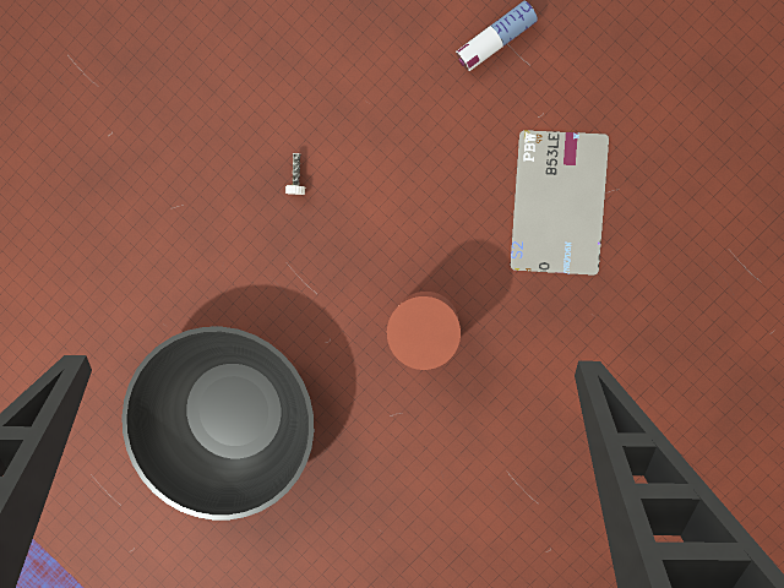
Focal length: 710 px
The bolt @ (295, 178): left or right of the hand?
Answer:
left
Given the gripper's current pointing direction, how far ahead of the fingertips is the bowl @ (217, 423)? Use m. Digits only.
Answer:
0.199
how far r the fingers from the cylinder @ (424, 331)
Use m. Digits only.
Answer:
0.269
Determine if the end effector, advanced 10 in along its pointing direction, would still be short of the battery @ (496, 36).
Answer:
yes
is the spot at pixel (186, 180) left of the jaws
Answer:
yes
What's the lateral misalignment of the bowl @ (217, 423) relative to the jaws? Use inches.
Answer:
left: 4.0
